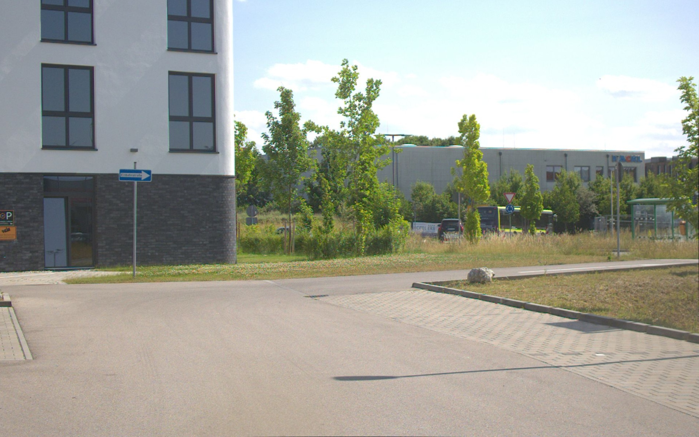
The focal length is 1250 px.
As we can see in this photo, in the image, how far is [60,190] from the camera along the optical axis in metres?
37.3

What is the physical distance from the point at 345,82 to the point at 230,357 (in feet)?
102

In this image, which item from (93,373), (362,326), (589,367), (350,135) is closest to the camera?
(93,373)

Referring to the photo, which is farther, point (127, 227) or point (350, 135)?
point (350, 135)

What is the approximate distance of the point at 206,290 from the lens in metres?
27.4

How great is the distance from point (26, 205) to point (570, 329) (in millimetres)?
22737

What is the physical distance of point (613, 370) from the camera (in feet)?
42.5

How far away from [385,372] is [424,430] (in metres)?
3.39

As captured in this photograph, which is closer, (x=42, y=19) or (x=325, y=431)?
(x=325, y=431)

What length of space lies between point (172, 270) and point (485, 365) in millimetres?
22304

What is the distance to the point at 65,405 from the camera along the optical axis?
1004 cm

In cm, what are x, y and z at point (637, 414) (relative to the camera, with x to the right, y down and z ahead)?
(229, 157, 984)

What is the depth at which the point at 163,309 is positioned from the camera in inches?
843

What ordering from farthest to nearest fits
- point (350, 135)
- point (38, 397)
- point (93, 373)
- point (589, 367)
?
point (350, 135)
point (589, 367)
point (93, 373)
point (38, 397)

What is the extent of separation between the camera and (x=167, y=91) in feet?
128

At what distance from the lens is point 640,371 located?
1288 cm

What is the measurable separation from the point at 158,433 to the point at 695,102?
16795 millimetres

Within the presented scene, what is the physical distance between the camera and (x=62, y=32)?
3773cm

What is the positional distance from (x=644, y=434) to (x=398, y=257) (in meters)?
29.5

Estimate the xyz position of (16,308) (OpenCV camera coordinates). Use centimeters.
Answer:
(-565, 161, 2132)

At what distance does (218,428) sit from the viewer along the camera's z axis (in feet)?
29.3

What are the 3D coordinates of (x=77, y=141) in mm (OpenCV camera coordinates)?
(-8126, -2162, 37601)

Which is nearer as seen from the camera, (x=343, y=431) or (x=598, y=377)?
(x=343, y=431)
